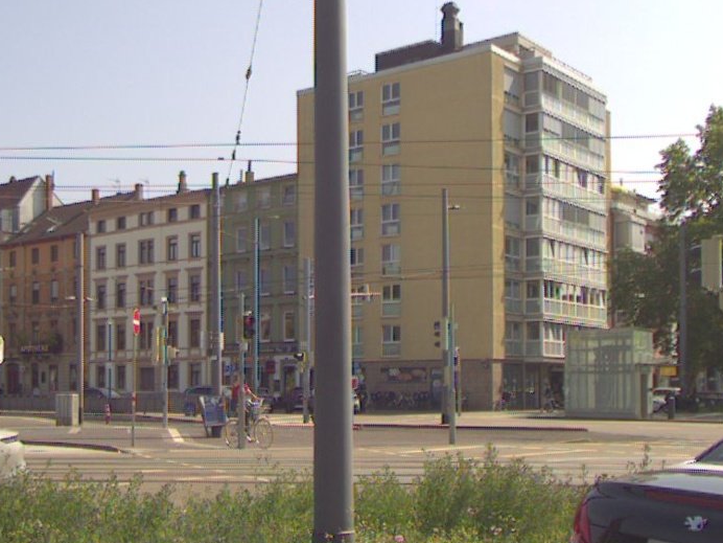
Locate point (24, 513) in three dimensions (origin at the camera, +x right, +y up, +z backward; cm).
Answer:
(-240, -165, -702)

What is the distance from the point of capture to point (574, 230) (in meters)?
77.8

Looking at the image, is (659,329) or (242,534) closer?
(242,534)

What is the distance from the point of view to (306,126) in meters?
7.53

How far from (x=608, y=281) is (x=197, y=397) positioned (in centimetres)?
4531

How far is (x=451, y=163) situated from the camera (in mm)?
70912

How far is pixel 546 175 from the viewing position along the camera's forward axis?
74406 millimetres

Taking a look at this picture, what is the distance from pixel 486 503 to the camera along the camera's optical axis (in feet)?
28.8

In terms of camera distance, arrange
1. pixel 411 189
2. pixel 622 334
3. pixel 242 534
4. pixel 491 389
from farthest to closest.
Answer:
pixel 411 189 → pixel 491 389 → pixel 622 334 → pixel 242 534

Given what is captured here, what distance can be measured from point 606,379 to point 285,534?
46.3m

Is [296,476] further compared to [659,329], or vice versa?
[659,329]

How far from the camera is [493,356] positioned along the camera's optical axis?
6944cm

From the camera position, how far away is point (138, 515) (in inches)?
265

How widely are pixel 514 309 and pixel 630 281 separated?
7409 millimetres

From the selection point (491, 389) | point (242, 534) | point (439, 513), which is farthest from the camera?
point (491, 389)

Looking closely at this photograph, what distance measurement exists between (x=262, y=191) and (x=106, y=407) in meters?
33.0

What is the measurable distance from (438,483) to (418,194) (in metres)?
63.5

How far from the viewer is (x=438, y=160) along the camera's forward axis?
71.5m

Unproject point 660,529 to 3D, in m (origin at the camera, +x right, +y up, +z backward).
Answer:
(1.14, -0.97, -4.16)

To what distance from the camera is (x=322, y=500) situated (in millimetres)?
7250

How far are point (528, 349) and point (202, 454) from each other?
53819 mm

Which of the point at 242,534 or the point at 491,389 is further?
the point at 491,389

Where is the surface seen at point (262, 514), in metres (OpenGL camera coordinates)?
(-0.71, -1.67, -7.28)
